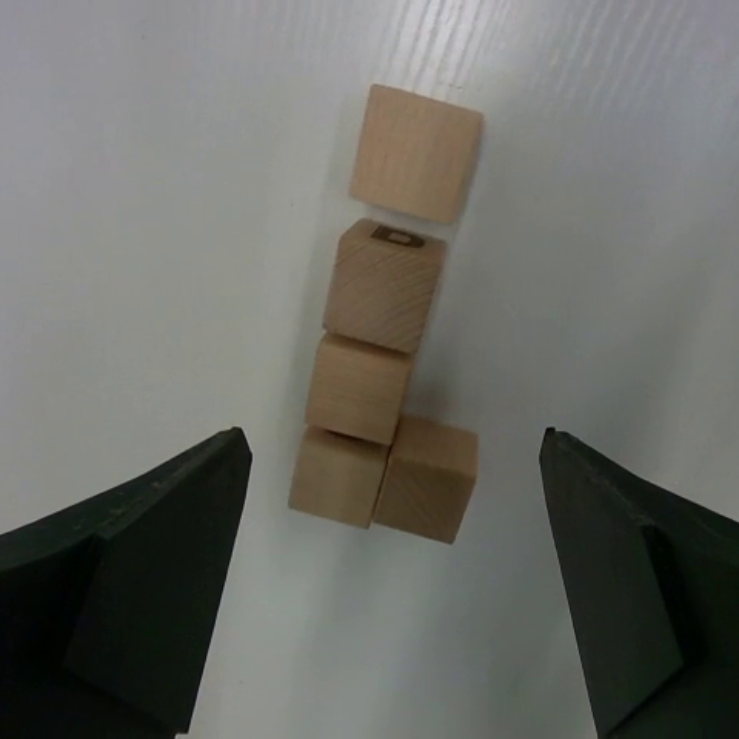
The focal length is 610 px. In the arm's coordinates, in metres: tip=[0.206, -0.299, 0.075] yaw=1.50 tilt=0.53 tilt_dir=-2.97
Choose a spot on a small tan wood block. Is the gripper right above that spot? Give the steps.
Small tan wood block: pixel (339, 473)
Where the gripper would land: (413, 385)
Error right in the picture ~ -0.025 m
Error up in the picture ~ -0.033 m
Picture right, in the arm's axes = (cos(yaw), sin(yaw)) = (cos(1.50), sin(1.50)) = (0.071, 0.997)
Picture up, in the arm's axes = (-sin(yaw), cos(yaw)) = (-0.997, 0.071)
Move = error right * picture right + error up * picture up = -0.025 * (0.071, 0.997) + (-0.033) * (-0.997, 0.071) = (0.031, -0.027) m
Goal = tip + move = (0.206, -0.299) + (0.031, -0.027) = (0.237, -0.326) m
Length of the move = sqrt(0.031**2 + (-0.027)**2) = 0.041 m
Lined up (within 0.02 m)? 0.041 >= 0.02, so no
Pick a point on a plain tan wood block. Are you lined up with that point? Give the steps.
Plain tan wood block: pixel (359, 381)
Where the gripper would land: (413, 385)
Error right in the picture ~ -0.016 m
Error up in the picture ~ 0.001 m
Picture right, in the arm's axes = (cos(yaw), sin(yaw)) = (cos(1.50), sin(1.50)) = (0.071, 0.997)
Picture up, in the arm's axes = (-sin(yaw), cos(yaw)) = (-0.997, 0.071)
Move = error right * picture right + error up * picture up = -0.016 * (0.071, 0.997) + 0.001 * (-0.997, 0.071) = (-0.002, -0.016) m
Goal = tip + move = (0.206, -0.299) + (-0.002, -0.016) = (0.204, -0.315) m
Length of the move = sqrt((-0.002)**2 + (-0.016)**2) = 0.016 m
Lined up (within 0.02 m)? 0.016 < 0.02, so yes
